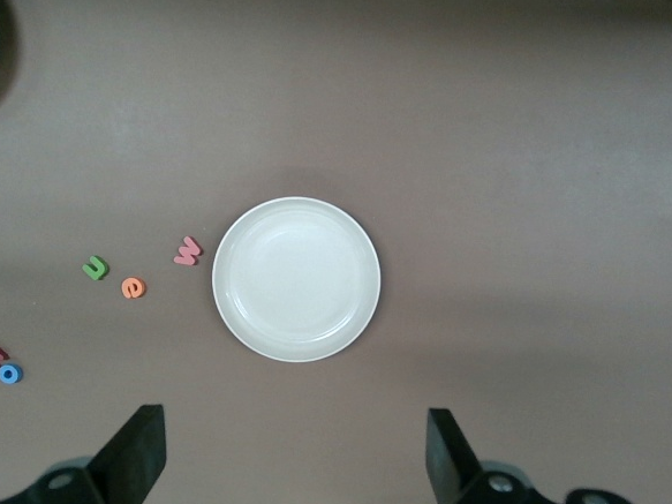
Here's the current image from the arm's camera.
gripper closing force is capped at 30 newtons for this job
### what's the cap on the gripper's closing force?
30 newtons

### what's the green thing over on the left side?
a small green letter

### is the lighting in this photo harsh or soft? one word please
soft

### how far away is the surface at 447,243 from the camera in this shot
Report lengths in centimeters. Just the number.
55.2

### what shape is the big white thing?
round, like a circle

